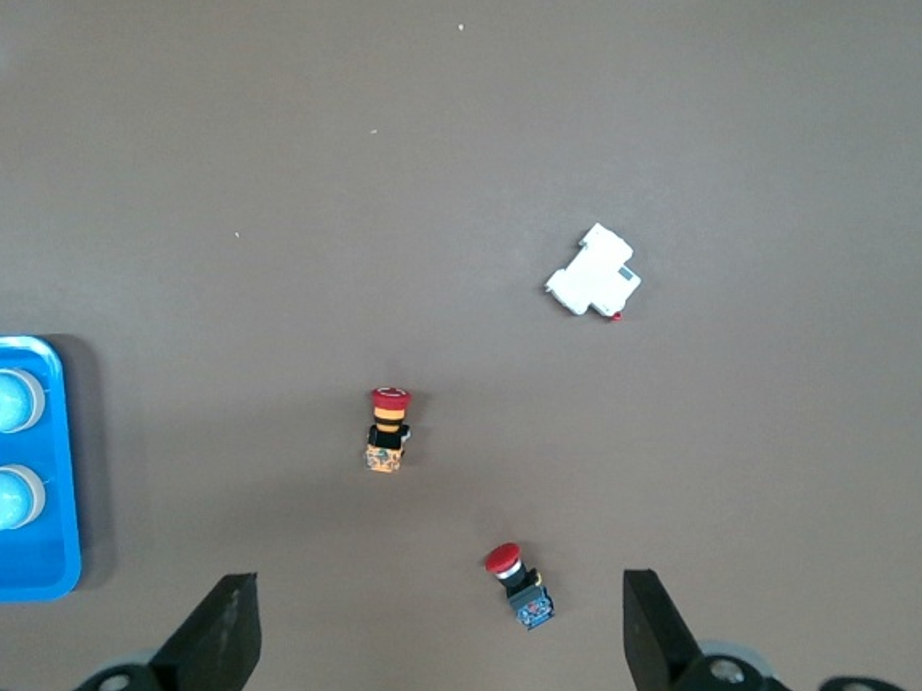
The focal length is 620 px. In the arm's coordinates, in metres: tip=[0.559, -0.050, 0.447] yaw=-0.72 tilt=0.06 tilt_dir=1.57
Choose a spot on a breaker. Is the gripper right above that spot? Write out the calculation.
Breaker: pixel (592, 274)
Going straight down, the gripper lands at: (486, 386)
Error right in the picture ≈ 0.100 m
Error up in the picture ≈ 0.105 m
Picture right, in the arm's axes = (cos(yaw), sin(yaw)) = (cos(-0.72), sin(-0.72)) = (0.752, -0.659)
Picture up, in the arm's axes = (-sin(yaw), cos(yaw)) = (0.659, 0.752)
Move = error right × picture right + error up × picture up = 0.100 × (0.752, -0.659) + 0.105 × (0.659, 0.752) = (0.144, 0.013) m
New position = tip + move = (0.559, -0.050) + (0.144, 0.013) = (0.703, -0.037) m
Length of the move = √(0.144² + 0.013²) = 0.145 m
Lined up (within 0.02 m)? 0.145 ≥ 0.02, so no
